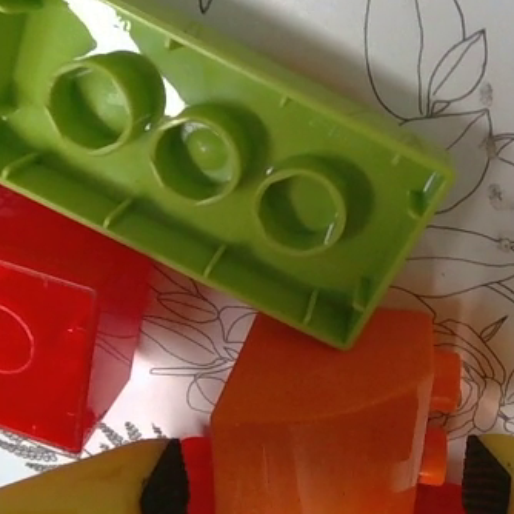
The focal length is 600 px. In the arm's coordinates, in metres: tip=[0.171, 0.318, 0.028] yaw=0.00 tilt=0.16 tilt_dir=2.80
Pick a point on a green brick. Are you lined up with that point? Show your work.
Green brick: pixel (199, 145)
Spot straight below the gripper: (326, 465)
Gap right in the image ≈ -0.018 m
Gap up in the image ≈ 0.049 m
Image right, in the arm's axes = (cos(yaw), sin(yaw)) = (cos(0.00), sin(0.00)) = (1.000, 0.000)
Image up, in the arm's axes = (-sin(yaw), cos(yaw)) = (0.000, 1.000)
Move = gap right × image right + gap up × image up = -0.018 × (1.000, 0.000) + 0.049 × (0.000, 1.000) = (-0.018, 0.049) m
Target = tip + move = (0.171, 0.318) + (-0.018, 0.049) = (0.153, 0.367) m
Length of the move = √((-0.018)² + 0.049²) = 0.052 m
Lined up (within 0.02 m)? 0.052 ≥ 0.02, so no
